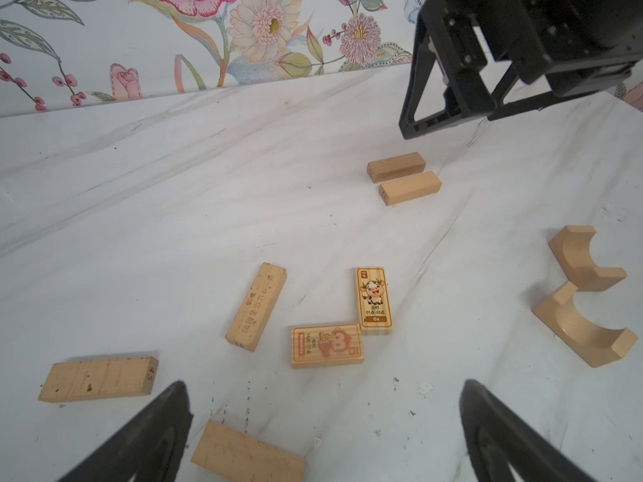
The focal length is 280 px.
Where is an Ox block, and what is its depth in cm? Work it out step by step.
Pixel: (375, 301)
Edge pixels: (371, 267), (376, 329)
Size in the image = sqrt((376 - 371)^2 + (329 - 267)^2) = 62 px
Real size ≈ 5.7 cm
Depth = focal length * real size / size in the image = 280 * 5.7 / 62 = 25.7 cm
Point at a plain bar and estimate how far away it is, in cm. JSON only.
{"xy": [248, 462], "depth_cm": 18.9}
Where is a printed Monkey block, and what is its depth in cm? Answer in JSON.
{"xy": [326, 344], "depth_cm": 23.4}
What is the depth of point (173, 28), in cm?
46.7
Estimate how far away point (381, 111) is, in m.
0.473
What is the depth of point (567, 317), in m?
0.255
